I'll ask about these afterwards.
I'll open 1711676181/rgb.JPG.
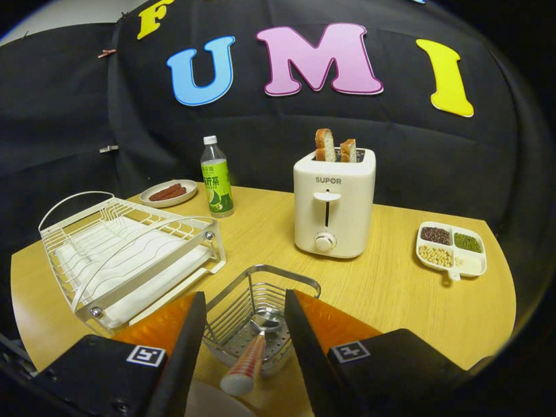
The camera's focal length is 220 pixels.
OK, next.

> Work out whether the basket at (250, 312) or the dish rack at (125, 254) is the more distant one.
dish rack
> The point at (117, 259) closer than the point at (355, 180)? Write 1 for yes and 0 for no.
0
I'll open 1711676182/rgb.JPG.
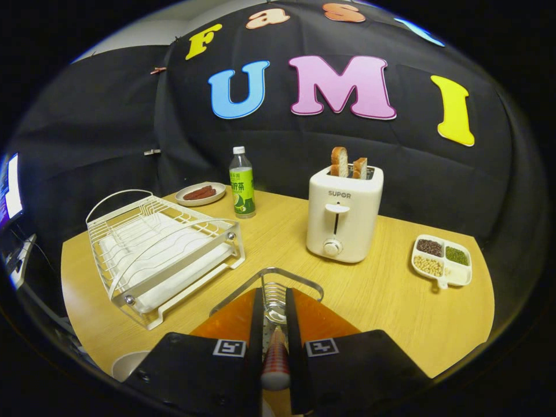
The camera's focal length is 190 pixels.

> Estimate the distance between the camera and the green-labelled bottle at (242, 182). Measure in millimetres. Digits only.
461
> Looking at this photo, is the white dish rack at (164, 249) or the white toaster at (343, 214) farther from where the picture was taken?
white dish rack
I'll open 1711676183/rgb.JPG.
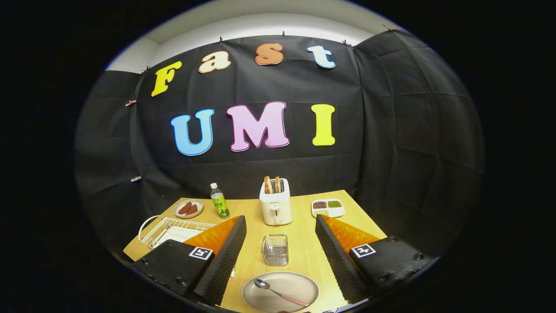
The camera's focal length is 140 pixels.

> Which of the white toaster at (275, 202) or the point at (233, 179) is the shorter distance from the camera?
white toaster at (275, 202)
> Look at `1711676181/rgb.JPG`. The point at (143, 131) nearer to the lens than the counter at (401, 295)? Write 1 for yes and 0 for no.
0
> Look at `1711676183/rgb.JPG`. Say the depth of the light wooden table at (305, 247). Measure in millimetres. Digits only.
418
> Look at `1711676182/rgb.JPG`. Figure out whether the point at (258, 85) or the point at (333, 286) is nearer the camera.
point at (333, 286)
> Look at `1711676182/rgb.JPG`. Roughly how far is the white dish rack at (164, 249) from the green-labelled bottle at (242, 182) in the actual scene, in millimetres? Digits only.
262
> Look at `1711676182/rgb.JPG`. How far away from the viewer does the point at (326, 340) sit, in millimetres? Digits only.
63
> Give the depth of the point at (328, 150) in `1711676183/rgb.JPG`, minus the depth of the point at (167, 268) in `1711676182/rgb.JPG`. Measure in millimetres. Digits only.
673
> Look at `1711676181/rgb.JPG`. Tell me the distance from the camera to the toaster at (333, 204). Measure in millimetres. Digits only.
297
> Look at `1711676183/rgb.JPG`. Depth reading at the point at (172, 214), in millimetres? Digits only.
588
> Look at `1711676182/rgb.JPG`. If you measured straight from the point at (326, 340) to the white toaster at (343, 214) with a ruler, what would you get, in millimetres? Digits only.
237
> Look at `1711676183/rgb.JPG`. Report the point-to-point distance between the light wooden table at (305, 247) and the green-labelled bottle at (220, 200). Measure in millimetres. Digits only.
429
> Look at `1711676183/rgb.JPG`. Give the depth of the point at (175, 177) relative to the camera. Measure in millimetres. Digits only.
789
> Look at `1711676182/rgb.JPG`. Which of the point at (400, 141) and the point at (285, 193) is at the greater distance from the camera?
point at (285, 193)
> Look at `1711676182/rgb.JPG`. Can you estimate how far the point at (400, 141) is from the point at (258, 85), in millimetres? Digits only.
545
